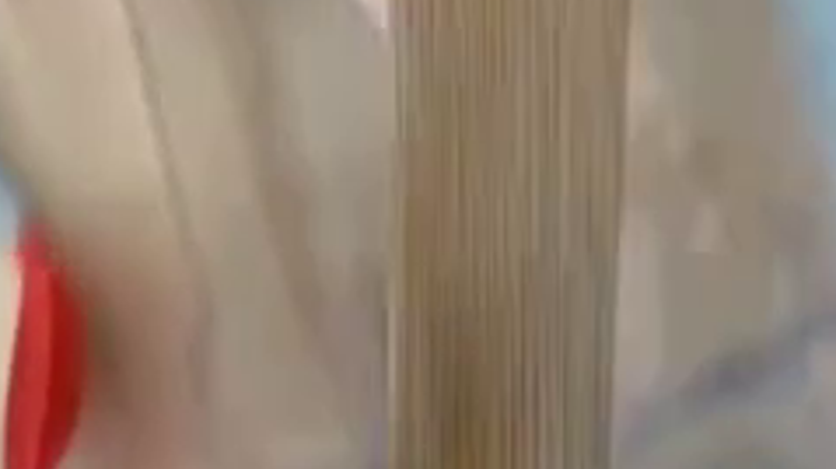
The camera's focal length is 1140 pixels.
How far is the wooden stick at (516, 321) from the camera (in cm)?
8.1
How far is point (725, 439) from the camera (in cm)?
34.0
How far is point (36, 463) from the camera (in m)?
0.356
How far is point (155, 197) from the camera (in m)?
0.411
